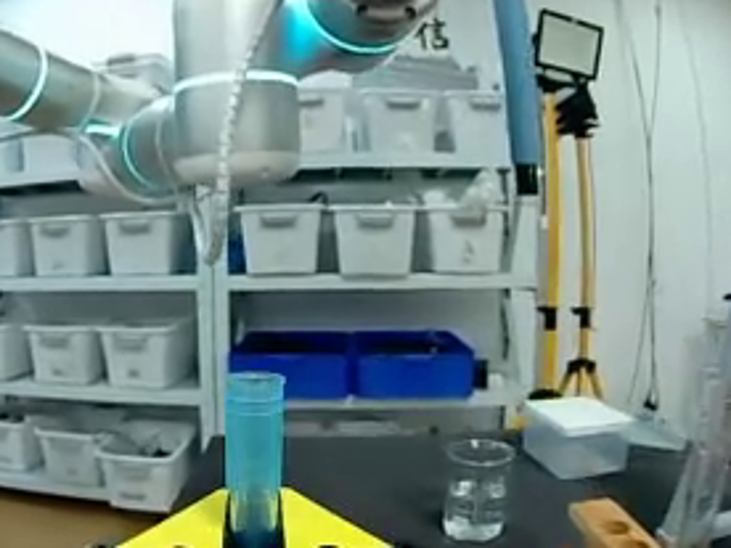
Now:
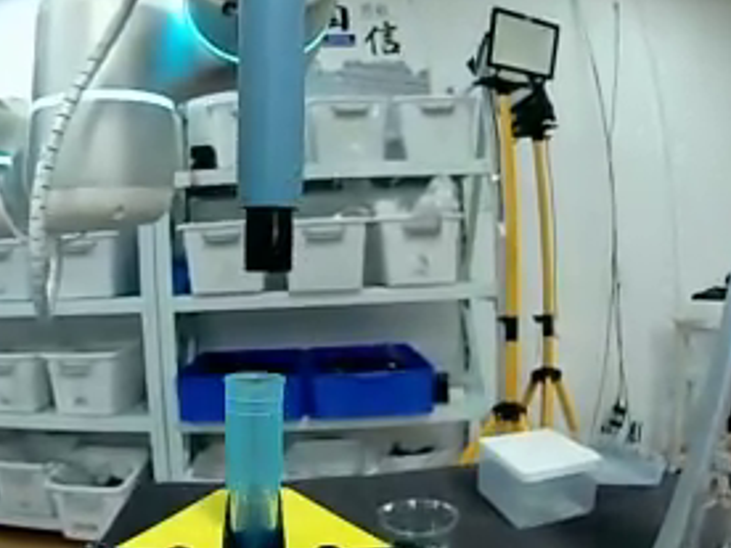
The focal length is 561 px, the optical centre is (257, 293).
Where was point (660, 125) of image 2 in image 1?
[699, 128]
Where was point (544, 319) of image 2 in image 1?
[581, 311]
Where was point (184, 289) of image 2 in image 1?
[239, 269]
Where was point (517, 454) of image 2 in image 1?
[559, 413]
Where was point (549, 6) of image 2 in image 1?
[594, 8]
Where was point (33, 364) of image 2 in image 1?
[87, 336]
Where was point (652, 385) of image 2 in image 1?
[682, 382]
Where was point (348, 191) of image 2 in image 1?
[398, 181]
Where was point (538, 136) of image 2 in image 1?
[581, 133]
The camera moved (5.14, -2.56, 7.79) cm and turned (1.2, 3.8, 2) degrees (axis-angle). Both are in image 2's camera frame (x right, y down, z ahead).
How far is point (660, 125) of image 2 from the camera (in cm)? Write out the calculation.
Match in image 1: (699, 128)
Lens distortion: too large to triangulate
Estimated depth ≈ 222.3 cm
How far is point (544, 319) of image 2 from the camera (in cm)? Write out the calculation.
Match in image 1: (581, 311)
Lens distortion: too large to triangulate
Estimated depth ≈ 185.1 cm
